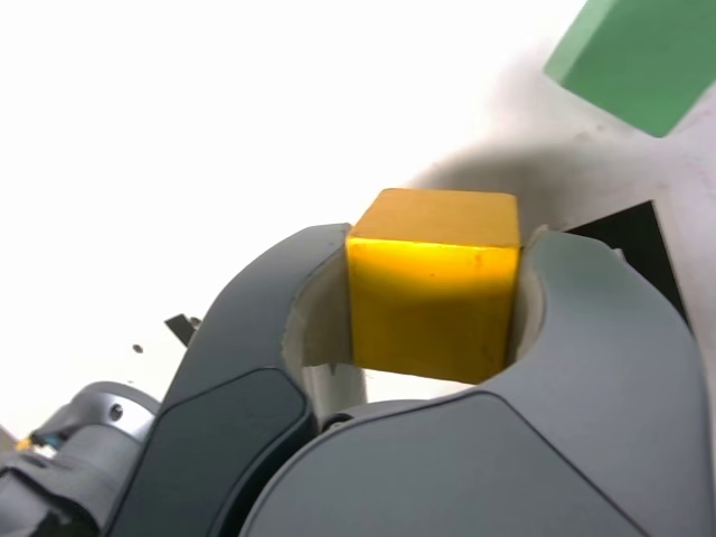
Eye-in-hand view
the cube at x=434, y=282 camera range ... 101 mm
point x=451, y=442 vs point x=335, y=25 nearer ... Point x=451, y=442
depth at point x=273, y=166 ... 223 mm
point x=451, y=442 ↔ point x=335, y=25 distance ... 180 mm
